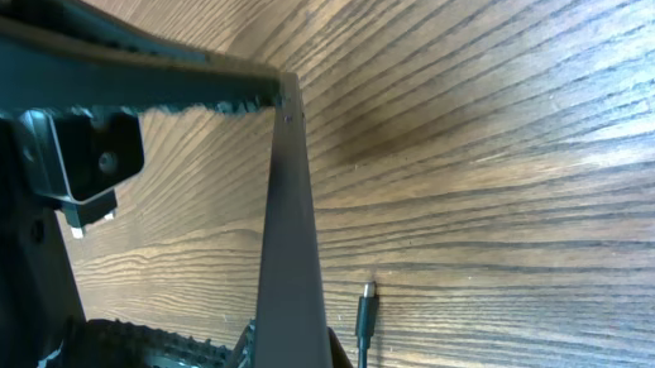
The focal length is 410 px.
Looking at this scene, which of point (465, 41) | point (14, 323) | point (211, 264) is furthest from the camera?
point (211, 264)

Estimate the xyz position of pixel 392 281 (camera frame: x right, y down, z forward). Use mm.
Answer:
(33, 50, 210)

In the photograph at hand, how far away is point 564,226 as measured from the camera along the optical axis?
157mm

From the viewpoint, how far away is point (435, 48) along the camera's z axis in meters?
0.182

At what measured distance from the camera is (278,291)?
7.5 cm

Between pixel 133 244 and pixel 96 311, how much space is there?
195mm

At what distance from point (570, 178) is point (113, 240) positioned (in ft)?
1.544

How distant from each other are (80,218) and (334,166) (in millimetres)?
127

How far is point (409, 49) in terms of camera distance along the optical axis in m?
0.191

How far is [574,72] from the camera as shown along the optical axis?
0.150 m

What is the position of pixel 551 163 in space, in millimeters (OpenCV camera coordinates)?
(83, -7, 157)

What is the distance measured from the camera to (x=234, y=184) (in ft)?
0.957

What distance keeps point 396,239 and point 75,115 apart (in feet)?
0.492

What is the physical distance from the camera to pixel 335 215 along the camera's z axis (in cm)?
23.1

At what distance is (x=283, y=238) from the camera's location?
0.087 meters

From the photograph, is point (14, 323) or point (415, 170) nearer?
point (14, 323)

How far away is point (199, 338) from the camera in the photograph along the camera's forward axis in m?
0.353

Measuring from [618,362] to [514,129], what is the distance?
92mm

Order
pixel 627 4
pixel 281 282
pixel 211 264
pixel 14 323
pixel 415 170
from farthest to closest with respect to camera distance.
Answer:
pixel 211 264, pixel 415 170, pixel 627 4, pixel 14 323, pixel 281 282

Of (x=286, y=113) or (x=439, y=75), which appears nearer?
(x=286, y=113)

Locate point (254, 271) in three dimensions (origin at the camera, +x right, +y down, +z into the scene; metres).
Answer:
(-0.052, 0.062, 0.286)

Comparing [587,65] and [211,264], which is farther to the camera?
[211,264]

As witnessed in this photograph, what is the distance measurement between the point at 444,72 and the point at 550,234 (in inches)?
3.08
